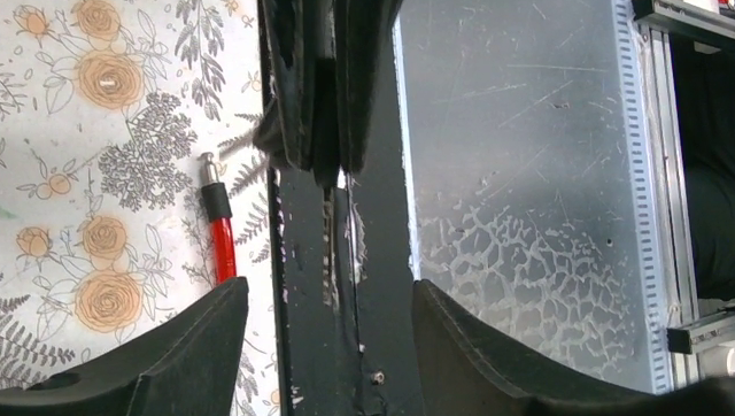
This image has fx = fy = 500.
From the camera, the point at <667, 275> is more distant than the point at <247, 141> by 0.275 metres.
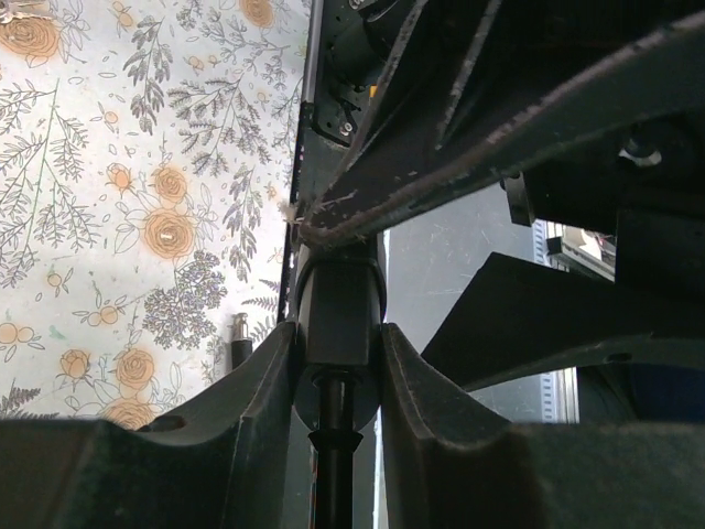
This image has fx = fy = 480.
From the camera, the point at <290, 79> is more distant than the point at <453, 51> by 0.351 metres.
